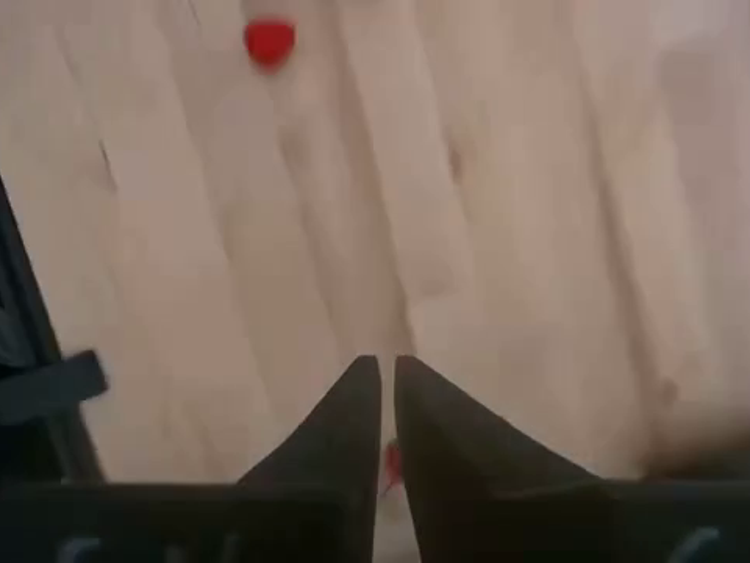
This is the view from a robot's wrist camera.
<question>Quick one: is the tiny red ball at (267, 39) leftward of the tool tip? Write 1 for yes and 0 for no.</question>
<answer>1</answer>
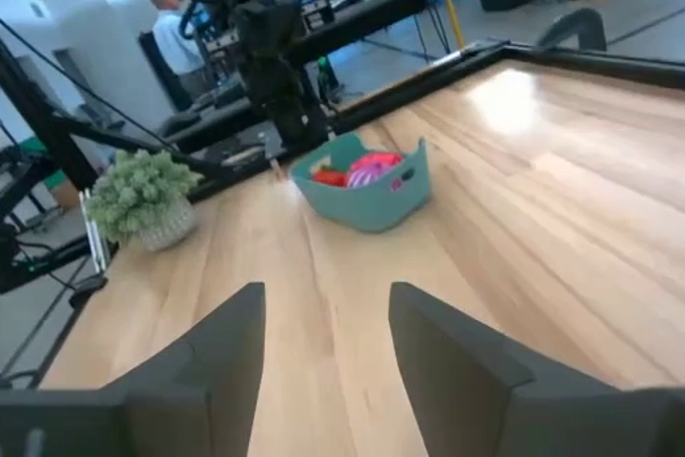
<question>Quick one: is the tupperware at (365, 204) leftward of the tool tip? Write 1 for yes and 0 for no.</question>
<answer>0</answer>
